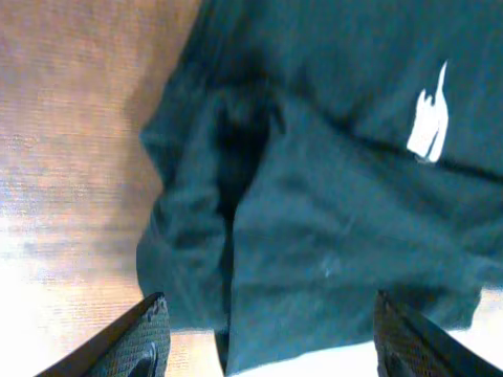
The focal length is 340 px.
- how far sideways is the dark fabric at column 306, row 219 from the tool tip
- right by 0.7 inches
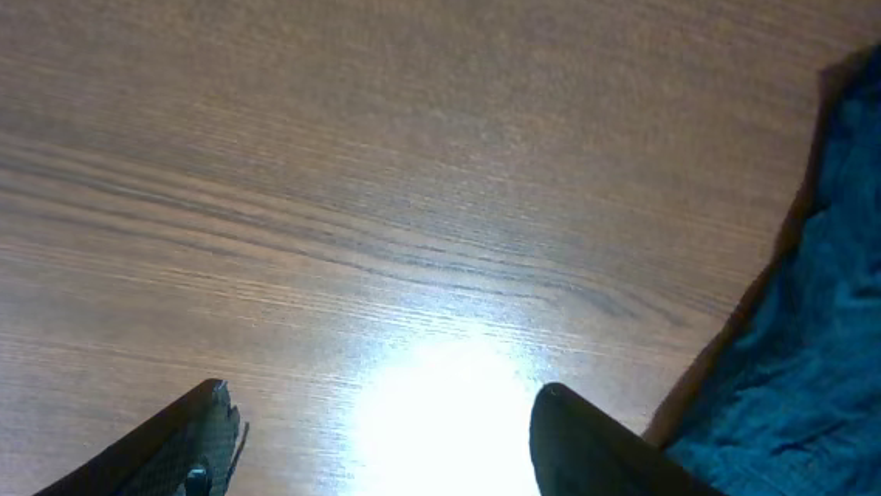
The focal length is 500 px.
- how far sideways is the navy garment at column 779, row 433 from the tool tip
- right by 10.6 inches
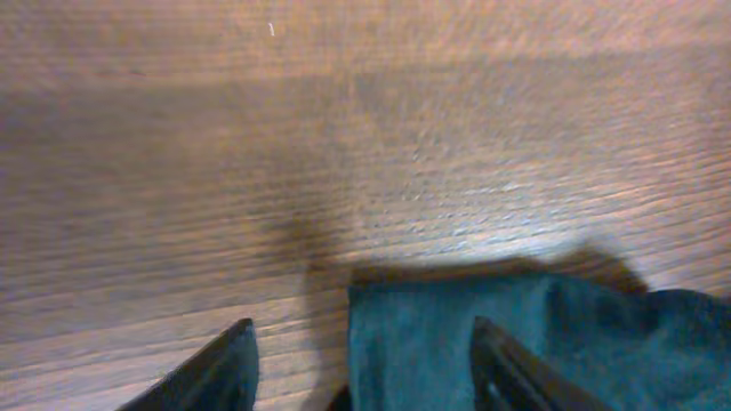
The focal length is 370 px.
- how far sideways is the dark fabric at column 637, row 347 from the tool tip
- right by 3.7 inches
